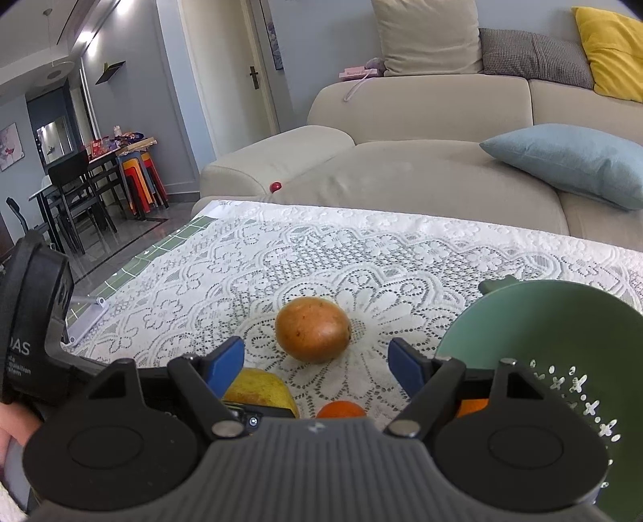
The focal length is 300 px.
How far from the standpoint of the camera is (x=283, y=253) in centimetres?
46.5

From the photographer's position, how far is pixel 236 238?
0.550 meters

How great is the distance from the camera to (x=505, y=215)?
451mm

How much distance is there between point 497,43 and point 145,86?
2.615 m

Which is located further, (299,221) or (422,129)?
(422,129)

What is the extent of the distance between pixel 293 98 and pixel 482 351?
1681mm

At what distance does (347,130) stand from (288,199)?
68.5cm

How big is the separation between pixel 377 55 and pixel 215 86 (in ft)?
5.468

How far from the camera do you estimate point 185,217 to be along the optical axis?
7.057ft

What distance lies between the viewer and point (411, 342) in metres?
0.271

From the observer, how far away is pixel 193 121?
6.686 feet

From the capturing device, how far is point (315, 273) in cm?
40.1

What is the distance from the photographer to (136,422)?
0.052 m

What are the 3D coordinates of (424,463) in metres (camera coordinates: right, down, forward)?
(0.019, 0.035, 0.044)

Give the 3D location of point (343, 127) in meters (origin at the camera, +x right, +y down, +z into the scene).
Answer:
(0.115, -0.623, 1.204)

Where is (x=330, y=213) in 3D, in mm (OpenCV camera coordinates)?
(24, -108, 561)

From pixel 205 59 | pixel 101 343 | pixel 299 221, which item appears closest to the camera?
pixel 101 343

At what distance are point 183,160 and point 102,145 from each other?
4.487 feet

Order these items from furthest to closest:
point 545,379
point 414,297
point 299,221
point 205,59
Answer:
point 205,59, point 299,221, point 414,297, point 545,379

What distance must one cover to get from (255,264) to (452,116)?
96.7 cm

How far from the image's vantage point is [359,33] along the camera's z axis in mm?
1095

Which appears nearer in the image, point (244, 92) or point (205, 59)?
point (205, 59)

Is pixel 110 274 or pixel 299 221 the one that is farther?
pixel 110 274
